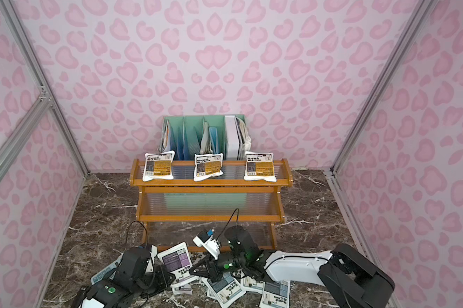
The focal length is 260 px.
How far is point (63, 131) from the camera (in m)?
1.06
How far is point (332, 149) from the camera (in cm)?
119.8
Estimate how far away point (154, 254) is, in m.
0.78
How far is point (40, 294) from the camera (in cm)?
92.5
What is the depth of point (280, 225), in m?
1.04
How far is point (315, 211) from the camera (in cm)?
108.7
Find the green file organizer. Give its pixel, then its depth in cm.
(229, 136), 97.6 cm
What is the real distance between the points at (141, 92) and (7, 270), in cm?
74.1
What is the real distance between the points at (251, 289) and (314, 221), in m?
0.40
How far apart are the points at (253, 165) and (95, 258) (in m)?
0.65
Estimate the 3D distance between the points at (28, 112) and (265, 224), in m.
0.94
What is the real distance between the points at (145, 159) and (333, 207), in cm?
80.2
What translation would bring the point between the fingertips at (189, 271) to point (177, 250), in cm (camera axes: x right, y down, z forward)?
-3.9, -5.7, 2.7
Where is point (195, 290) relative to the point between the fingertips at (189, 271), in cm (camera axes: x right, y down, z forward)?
1.8, 8.3, 6.2
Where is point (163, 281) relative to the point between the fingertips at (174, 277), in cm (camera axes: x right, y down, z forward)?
-2.1, -2.3, -10.1
